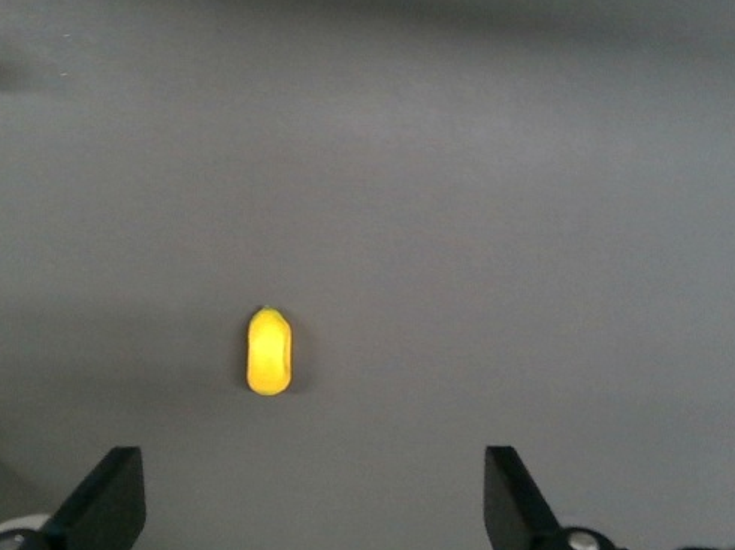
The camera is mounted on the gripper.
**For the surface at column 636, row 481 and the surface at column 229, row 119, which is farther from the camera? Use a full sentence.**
Between the surface at column 636, row 481 and the surface at column 229, row 119, the one lying at greater depth is the surface at column 636, row 481.

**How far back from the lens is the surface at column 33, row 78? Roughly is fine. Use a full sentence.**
The surface at column 33, row 78 lies at roughly 0.53 m from the camera.

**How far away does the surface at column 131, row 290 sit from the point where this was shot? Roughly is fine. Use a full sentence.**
Looking through the camera, the surface at column 131, row 290 is about 0.57 m away.

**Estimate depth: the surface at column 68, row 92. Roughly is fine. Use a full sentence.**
The range from the camera to the surface at column 68, row 92 is 0.53 m.

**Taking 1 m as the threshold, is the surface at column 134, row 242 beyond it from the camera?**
No

